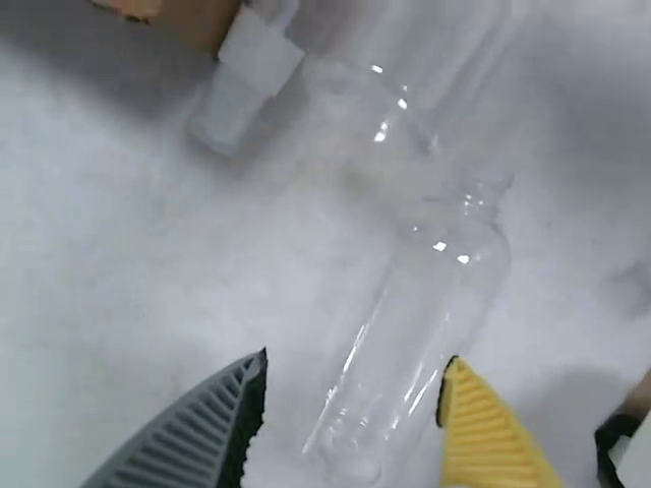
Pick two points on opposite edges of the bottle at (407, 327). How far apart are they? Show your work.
True size ≈ 3.9 cm
Edges: (372, 309), (459, 353)
Size in the image = √((459 - 372)² + (353 - 309)²) = 97 px
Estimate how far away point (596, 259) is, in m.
0.160
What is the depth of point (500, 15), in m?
0.137
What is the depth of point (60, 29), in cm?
15.5
